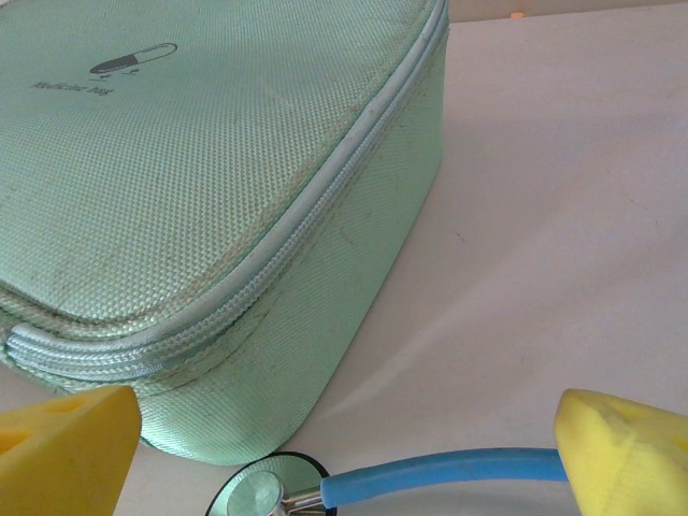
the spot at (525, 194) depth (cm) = 22.6
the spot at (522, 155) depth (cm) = 24.6
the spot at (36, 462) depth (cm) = 6.5
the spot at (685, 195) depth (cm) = 21.2
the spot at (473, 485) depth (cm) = 14.1
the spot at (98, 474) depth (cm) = 8.0
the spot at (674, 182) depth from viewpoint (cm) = 21.8
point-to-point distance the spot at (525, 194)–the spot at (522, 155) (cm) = 3.4
